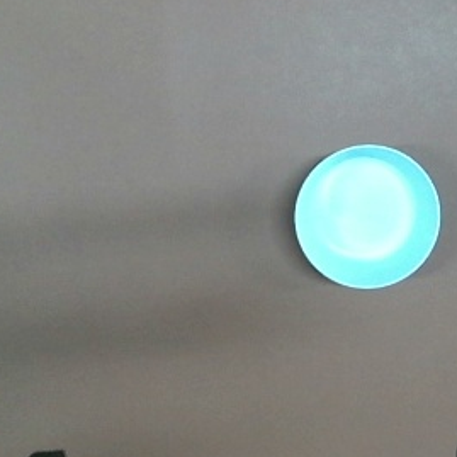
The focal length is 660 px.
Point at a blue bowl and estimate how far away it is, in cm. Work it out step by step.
Position in the image: (367, 218)
Edges: (294, 216), (439, 216)
Size in pixels = 439 - 294 = 145 px
Real size: about 12.2 cm
Depth = focal length * real size / size in pixels = 660 * 12.2 / 145 = 55.5 cm
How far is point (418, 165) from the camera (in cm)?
54.4
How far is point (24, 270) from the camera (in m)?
0.593
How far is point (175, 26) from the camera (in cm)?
55.8
